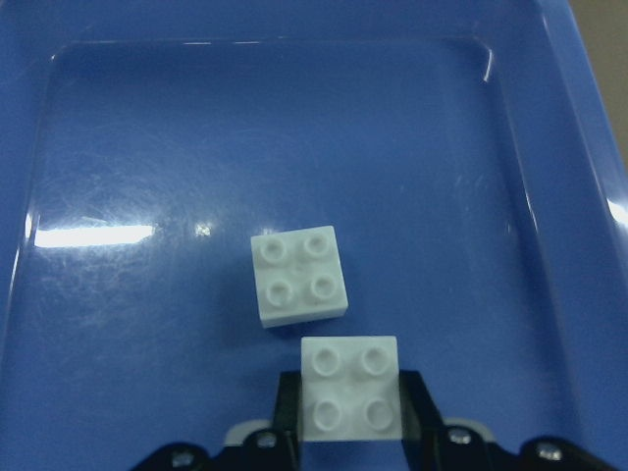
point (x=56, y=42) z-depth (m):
0.217
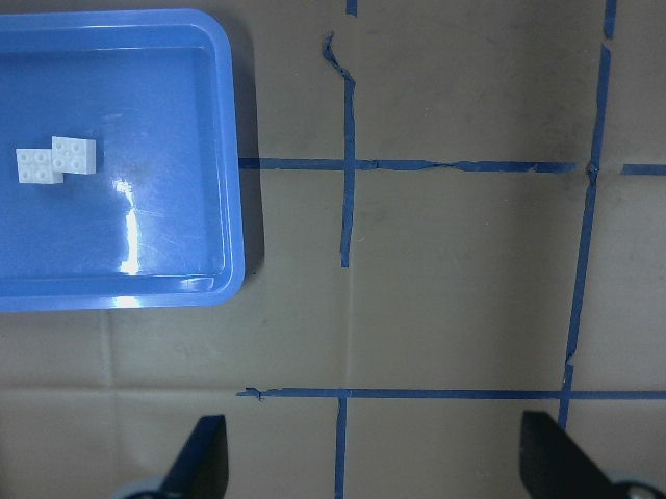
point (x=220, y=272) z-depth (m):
0.483
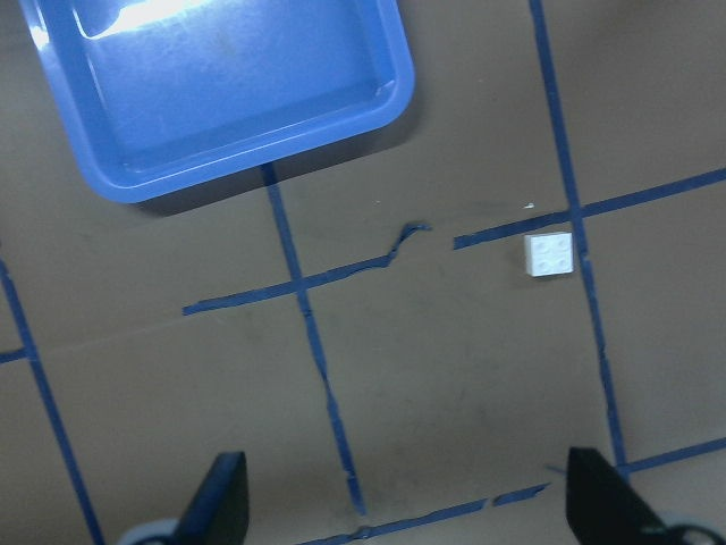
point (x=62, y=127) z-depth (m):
0.427
